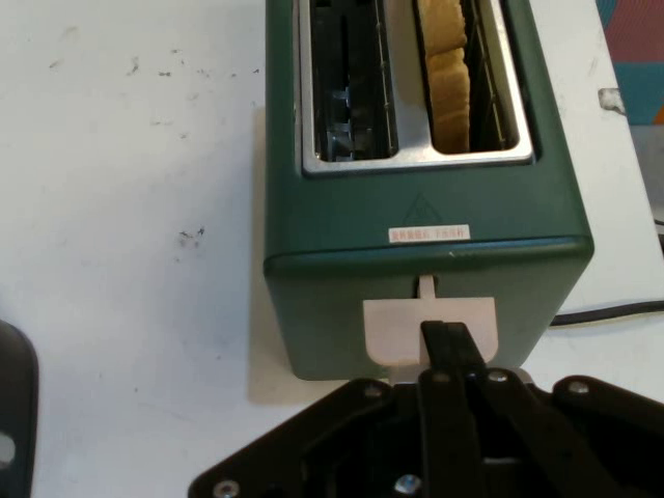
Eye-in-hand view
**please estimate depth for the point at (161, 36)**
The point at (161, 36) sits about 52.8 centimeters away.

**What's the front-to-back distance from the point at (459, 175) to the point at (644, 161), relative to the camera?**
90.1 centimeters, approximately.

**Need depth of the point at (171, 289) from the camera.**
41.7 centimeters.

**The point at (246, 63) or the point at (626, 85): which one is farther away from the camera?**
The point at (626, 85).

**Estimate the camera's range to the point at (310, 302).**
It's 26.4 centimeters away.

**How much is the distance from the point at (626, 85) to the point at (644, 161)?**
It's about 15.1 centimeters.

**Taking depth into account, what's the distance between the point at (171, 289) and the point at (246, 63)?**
Just about 20.3 centimeters.

